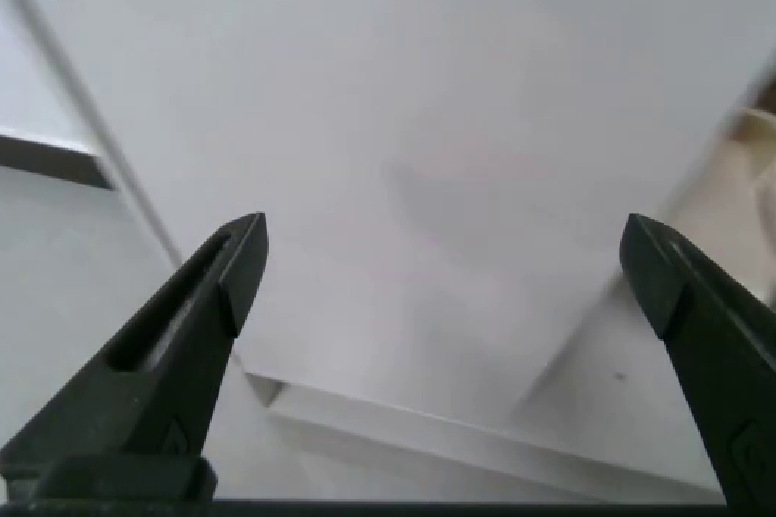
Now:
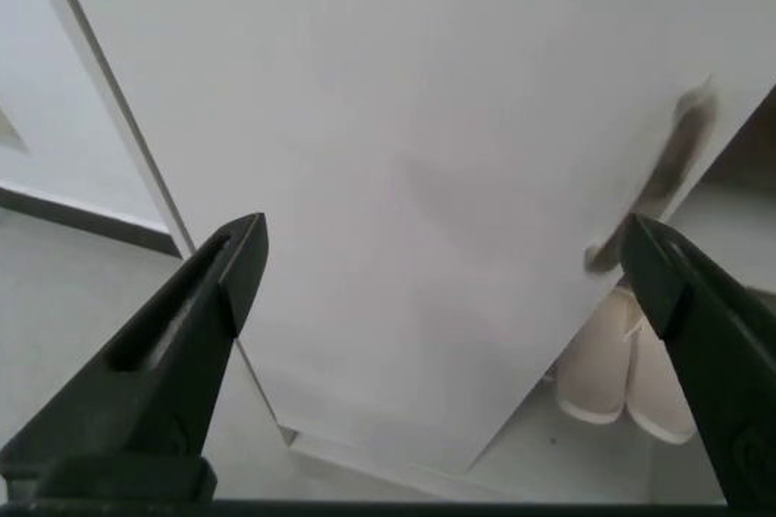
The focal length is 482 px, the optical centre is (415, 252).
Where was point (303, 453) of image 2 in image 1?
[288, 416]
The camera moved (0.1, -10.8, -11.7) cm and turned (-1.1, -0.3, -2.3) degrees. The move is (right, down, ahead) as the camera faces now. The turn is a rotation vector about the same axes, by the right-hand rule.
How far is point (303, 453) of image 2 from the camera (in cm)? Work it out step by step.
Same point in image 1: (288, 416)
Lens distortion: small
Without the rotation = (288, 416) rotated by (1.1, 0.3, 2.3) degrees = (285, 400)
Parallax in y = 400 - 453 = -53 px
Pixels from centre = 400 - 252 = 148 px
Depth = (focal length * move down - pixels from centre * move ahead) / parallax = (482 * (-10.8) - 148 * (-11.7)) / (-53) = (-5205.6 - (-1731.6)) / (-53) = -3474 / (-53) = 65.5 cm
